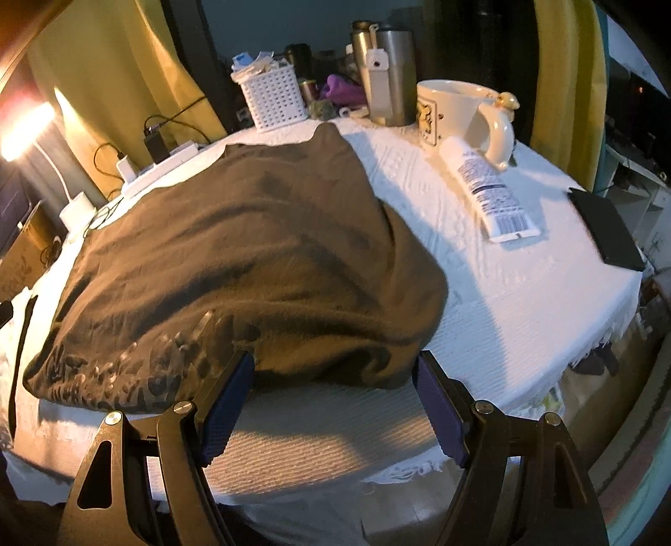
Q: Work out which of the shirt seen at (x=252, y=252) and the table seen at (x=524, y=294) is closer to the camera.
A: table
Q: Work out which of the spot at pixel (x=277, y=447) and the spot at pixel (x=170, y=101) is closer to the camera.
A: spot at pixel (x=277, y=447)
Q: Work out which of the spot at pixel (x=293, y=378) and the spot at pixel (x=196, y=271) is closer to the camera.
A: spot at pixel (x=293, y=378)
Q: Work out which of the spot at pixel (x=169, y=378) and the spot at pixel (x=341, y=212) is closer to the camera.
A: spot at pixel (x=169, y=378)
